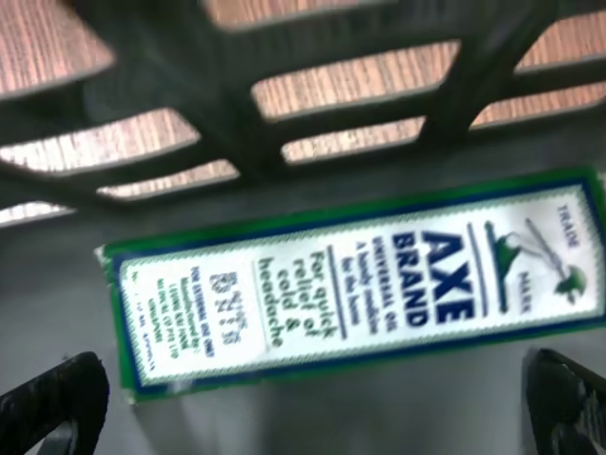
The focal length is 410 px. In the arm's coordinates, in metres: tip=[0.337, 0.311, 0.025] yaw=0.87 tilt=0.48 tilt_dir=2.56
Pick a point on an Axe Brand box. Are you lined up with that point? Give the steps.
Axe Brand box: at (370, 285)
Spot straight below the gripper: (318, 364)
Error right in the picture ≈ 0.012 m
Error up in the picture ≈ 0.023 m
Picture right, in the arm's axes = (cos(yaw), sin(yaw)) = (cos(0.87), sin(0.87)) = (0.645, 0.764)
Picture up, in the arm's axes = (-sin(yaw), cos(yaw)) = (-0.764, 0.645)
Move = error right · picture right + error up · picture up = 0.012 · (0.645, 0.764) + 0.023 · (-0.764, 0.645) = (-0.010, 0.024) m
Goal = tip + move = (0.337, 0.311) + (-0.010, 0.024) = (0.327, 0.335) m
Distance to move = √((-0.010)² + 0.024²) = 0.026 m
Lined up (within 0.02 m)? 0.026 ≥ 0.02, so no
